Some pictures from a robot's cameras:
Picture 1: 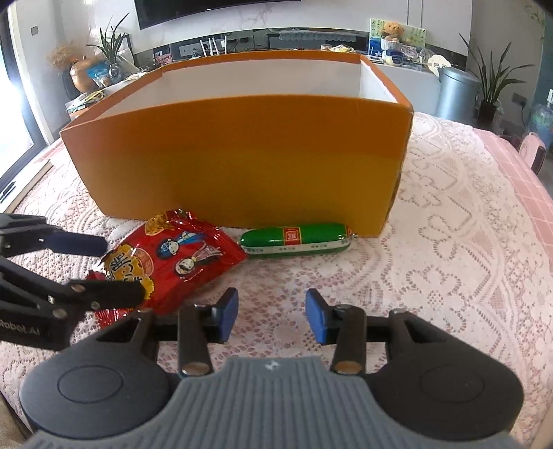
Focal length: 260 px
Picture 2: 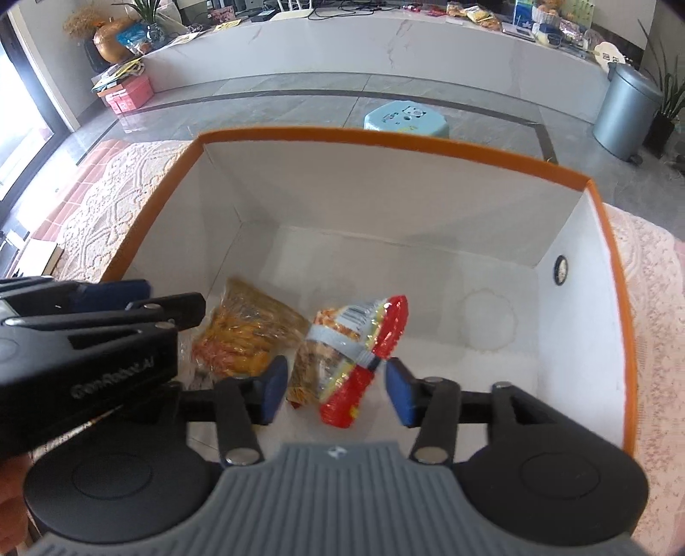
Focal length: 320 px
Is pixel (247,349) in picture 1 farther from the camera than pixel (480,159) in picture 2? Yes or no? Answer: No.
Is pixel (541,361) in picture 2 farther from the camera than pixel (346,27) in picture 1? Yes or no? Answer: No.
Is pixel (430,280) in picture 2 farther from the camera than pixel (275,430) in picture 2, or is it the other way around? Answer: Pixel (430,280) in picture 2.
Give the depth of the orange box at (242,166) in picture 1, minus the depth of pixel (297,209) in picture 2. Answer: -9.6 centimeters.
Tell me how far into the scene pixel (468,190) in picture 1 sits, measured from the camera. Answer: About 24.5 centimeters.
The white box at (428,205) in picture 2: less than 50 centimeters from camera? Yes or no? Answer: Yes.
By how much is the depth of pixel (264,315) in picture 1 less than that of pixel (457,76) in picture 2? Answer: 94.9 centimeters.
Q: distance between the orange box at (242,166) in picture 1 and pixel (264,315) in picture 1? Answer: About 10.3 centimeters.
